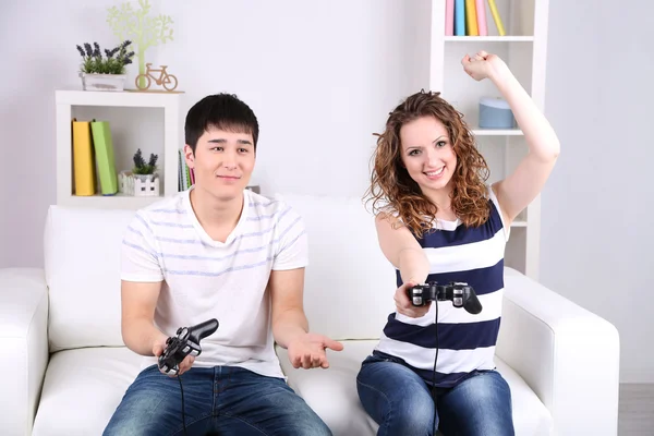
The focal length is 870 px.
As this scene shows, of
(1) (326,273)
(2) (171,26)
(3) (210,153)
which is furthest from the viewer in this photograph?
(2) (171,26)

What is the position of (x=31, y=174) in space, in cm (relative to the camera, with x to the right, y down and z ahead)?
(-119, -17, 348)

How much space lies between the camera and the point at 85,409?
2008mm

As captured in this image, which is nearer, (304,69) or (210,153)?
(210,153)

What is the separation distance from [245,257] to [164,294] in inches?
8.4

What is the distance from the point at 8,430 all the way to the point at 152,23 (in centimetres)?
188

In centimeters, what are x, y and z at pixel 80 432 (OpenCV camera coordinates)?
(-56, 49, 197)

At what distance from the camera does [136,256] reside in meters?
1.98

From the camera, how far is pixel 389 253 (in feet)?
6.41

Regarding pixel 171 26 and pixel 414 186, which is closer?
pixel 414 186

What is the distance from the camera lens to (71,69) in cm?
342

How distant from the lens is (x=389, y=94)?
3.59m

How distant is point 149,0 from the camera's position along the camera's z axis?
11.2 feet

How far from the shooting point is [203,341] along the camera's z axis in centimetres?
202

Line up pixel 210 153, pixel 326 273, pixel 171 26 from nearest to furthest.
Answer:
pixel 210 153, pixel 326 273, pixel 171 26

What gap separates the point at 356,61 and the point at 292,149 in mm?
448

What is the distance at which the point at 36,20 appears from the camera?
3.38 meters

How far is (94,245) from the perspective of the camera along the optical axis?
7.86 feet

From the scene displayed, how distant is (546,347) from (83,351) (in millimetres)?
1226

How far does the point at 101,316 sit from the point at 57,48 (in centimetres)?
146

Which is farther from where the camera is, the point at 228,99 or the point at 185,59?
the point at 185,59

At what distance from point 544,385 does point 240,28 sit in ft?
6.58

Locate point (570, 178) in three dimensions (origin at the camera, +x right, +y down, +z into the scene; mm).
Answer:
(1009, -165, 3592)
